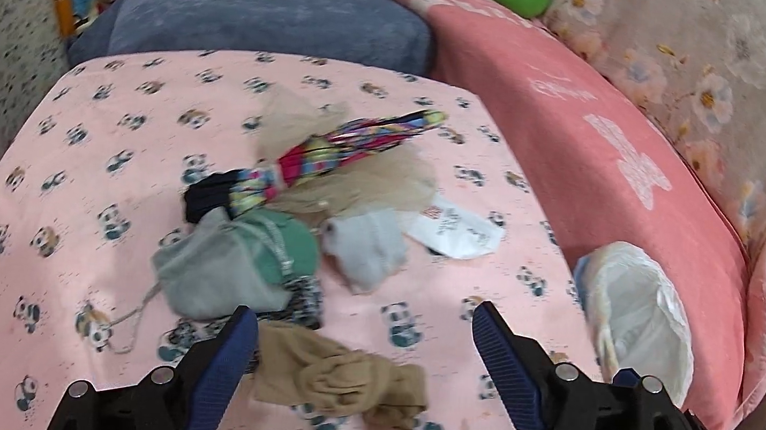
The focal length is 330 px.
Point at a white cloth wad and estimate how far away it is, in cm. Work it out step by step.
Pixel: (370, 252)
Opposite edges: (358, 214), (373, 290)
Apparent size = sqrt((373 - 358)**2 + (290 - 214)**2) = 77 px
Physical size ~ 5.6 cm
Distance = focal length * physical size / apparent size = 330 * 5.6 / 77 = 24.0 cm
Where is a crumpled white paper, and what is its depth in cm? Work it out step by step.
Pixel: (456, 229)
Opposite edges: (418, 214), (495, 251)
Apparent size = sqrt((495 - 418)**2 + (251 - 214)**2) = 85 px
Physical size ~ 7.9 cm
Distance = focal length * physical size / apparent size = 330 * 7.9 / 85 = 30.7 cm
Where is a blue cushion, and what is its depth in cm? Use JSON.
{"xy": [265, 20], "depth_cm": 51.5}
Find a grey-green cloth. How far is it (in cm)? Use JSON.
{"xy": [233, 268], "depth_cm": 19.2}
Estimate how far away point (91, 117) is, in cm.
27.5
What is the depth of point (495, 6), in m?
0.851
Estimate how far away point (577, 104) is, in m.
0.530
